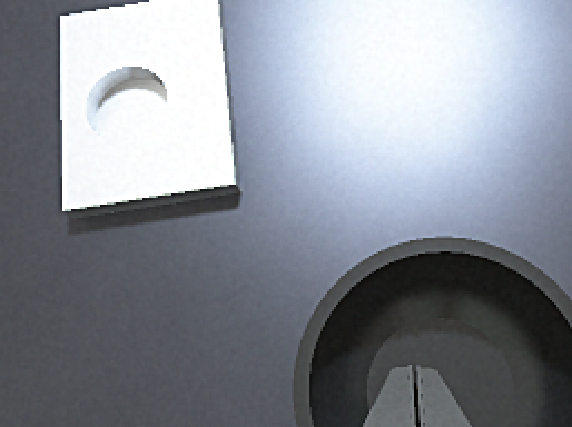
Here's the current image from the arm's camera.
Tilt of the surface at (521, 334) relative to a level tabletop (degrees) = 44
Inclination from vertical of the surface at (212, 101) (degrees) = 90
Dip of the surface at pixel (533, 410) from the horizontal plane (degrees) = 39
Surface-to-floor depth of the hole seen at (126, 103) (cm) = 0.8
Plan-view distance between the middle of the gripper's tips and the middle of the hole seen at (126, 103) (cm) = 14.5
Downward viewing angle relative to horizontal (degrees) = 69
